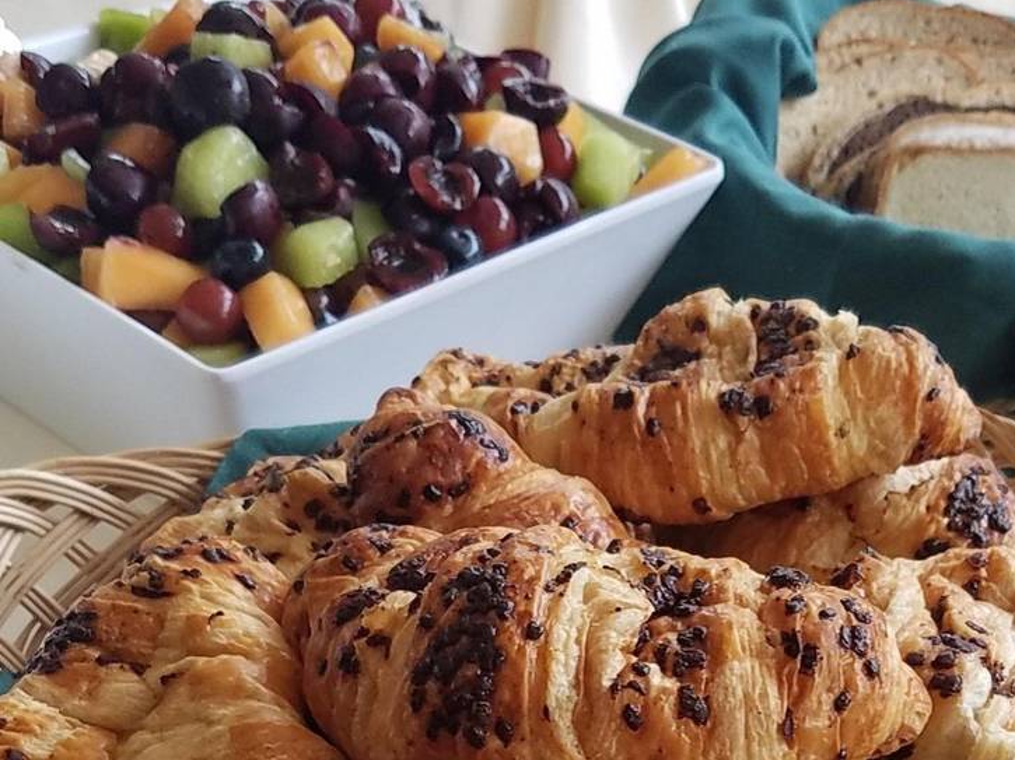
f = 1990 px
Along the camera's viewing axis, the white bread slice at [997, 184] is 0.658 metres out.
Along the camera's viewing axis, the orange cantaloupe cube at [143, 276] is 0.540 metres out.
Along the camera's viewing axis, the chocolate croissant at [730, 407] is 0.425 metres out.
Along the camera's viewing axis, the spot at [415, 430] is 0.422 metres out.
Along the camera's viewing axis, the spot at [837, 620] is 0.365 metres out.
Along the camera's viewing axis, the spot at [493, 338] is 0.588 metres out.
